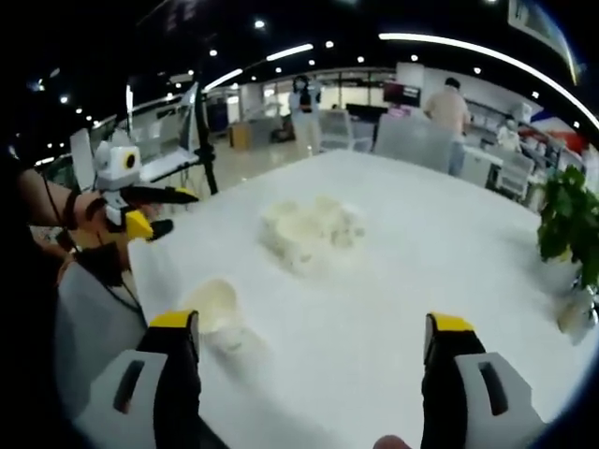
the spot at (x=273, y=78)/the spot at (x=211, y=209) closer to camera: The spot at (x=211, y=209).
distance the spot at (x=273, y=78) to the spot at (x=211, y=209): 643 cm.
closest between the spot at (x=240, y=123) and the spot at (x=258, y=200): The spot at (x=258, y=200).
